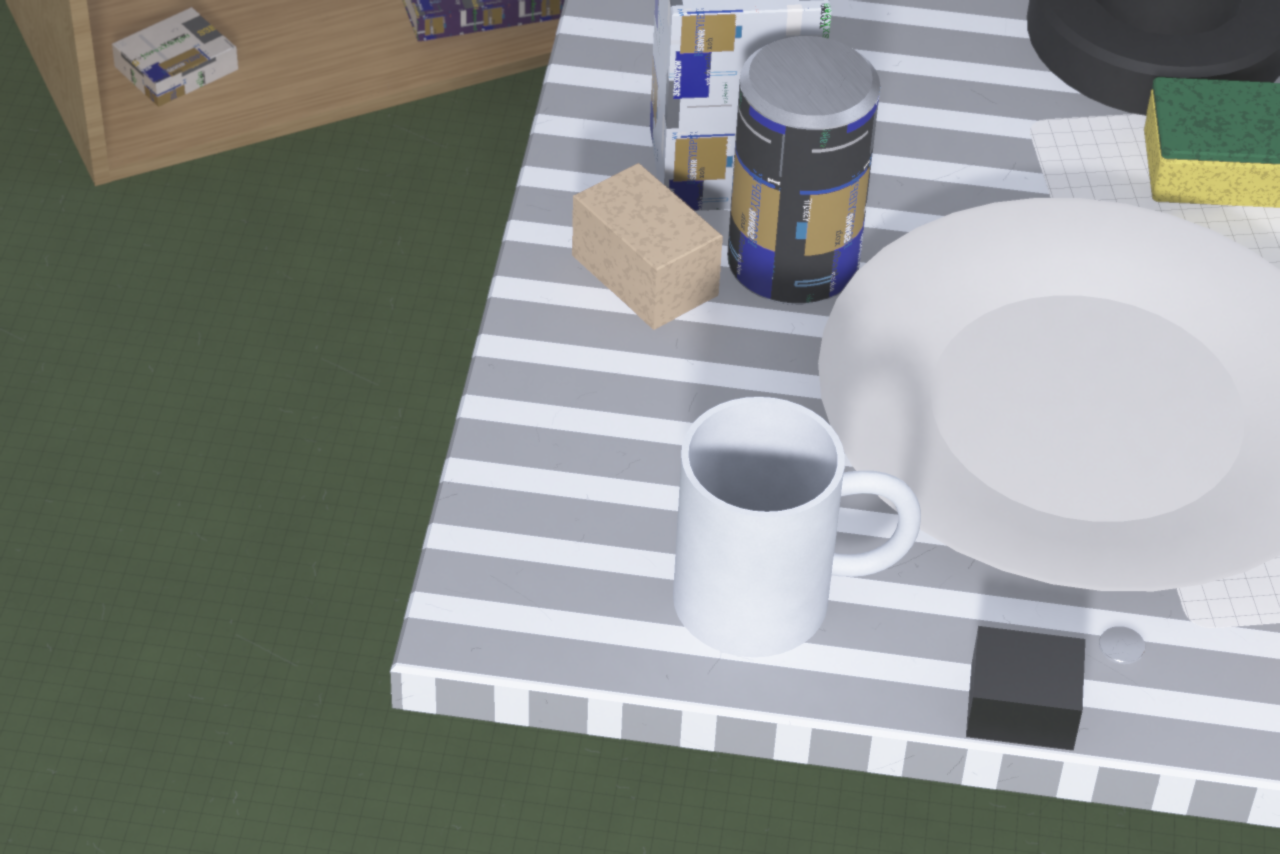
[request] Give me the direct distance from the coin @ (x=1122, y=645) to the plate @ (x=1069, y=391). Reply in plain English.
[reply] It's about 15 centimeters.
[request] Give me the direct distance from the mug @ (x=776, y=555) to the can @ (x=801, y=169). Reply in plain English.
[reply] It's about 22 centimeters.
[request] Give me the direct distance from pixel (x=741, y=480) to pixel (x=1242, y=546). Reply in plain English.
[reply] It's about 23 centimeters.
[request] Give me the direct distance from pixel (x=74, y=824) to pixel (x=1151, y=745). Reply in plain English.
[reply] It's about 100 centimeters.
